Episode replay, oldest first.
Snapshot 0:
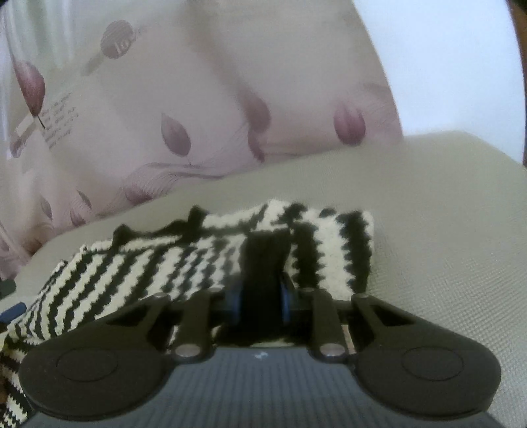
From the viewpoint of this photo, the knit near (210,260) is 22.5 centimeters away.
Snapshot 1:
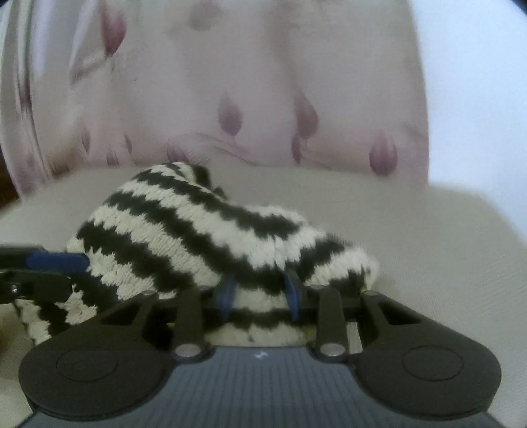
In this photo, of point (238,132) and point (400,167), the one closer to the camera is point (400,167).
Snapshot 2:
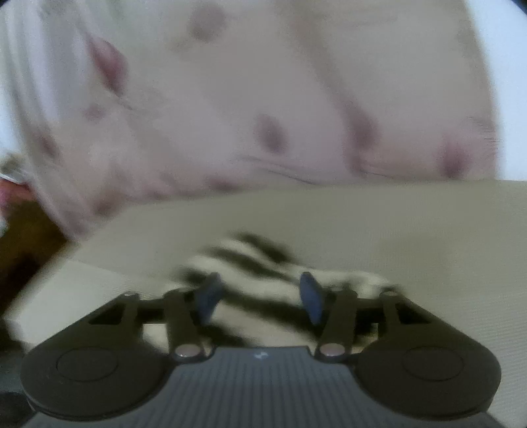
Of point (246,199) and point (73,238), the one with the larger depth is point (73,238).
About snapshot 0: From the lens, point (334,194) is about 27.1 centimeters away.
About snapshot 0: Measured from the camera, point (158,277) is 22.7 centimeters away.
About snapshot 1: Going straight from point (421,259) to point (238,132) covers 40.6 centimeters.
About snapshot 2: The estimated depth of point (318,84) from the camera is 31.5 centimeters.
